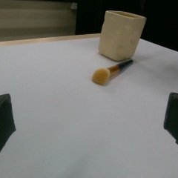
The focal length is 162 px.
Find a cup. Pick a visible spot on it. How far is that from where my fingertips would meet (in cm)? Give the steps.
Where the fingertips would meet: pixel (86, 99), depth ≈ 11.4 cm
Cup: pixel (121, 35), depth ≈ 37.6 cm
Forward = object depth - fingertip depth = 37.6 - 11.4 = 26.2 cm
Right of the fingertips ≈ 10.4 cm
Down from the fingertips ≈ -13.4 cm
Distance = sqrt(forward^2 + right^2 + down^2) = sqrt(26.2^2 + 10.4^2 + (-13.4)^2) = 31.2 cm
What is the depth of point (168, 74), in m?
0.392
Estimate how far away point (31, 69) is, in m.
0.323
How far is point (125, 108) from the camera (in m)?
0.255
